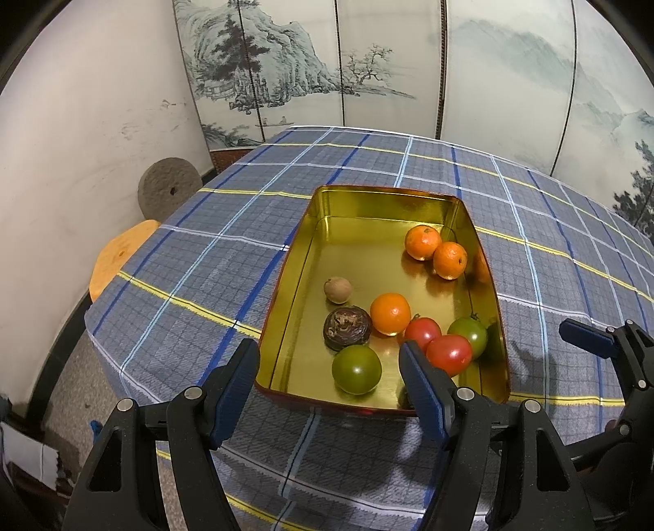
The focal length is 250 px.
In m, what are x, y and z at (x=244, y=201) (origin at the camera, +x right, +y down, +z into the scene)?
(-0.132, -0.120, 0.373)

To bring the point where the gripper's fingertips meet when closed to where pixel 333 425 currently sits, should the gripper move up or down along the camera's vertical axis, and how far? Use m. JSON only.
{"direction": "down", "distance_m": 0.078}

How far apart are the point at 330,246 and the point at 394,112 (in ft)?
2.878

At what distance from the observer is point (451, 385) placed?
78 mm

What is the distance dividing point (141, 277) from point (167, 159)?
4.436ft

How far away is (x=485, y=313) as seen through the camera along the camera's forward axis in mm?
182

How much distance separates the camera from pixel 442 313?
0.220 meters

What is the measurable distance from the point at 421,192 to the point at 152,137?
63.13 inches

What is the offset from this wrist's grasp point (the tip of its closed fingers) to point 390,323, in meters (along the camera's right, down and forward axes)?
(0.049, 0.002, 0.059)

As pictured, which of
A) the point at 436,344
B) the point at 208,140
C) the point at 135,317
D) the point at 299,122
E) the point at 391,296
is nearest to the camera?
the point at 436,344

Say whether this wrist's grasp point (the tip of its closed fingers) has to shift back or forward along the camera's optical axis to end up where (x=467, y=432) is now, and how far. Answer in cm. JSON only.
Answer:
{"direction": "back", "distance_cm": 7.7}

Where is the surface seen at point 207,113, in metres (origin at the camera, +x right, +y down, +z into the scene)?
(-0.765, -1.045, 1.223)

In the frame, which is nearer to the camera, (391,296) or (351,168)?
(391,296)

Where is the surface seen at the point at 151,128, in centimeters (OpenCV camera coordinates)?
(-106.4, -89.6, 104.0)

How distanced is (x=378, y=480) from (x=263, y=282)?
21.6 centimetres

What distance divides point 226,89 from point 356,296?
4.890 ft

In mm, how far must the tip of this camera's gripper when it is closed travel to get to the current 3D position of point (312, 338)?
89

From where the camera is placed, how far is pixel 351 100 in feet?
3.065

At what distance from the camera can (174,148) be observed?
1.248m

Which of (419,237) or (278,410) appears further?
(419,237)

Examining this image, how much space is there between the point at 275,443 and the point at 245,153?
1.622m

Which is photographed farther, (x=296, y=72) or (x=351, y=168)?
(x=296, y=72)

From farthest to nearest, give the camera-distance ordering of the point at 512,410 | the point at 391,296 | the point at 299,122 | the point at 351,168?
the point at 299,122
the point at 351,168
the point at 391,296
the point at 512,410

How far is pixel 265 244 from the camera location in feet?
0.984

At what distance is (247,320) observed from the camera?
23.2 centimetres

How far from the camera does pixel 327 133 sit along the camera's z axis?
22.02 inches

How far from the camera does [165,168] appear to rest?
3.909ft
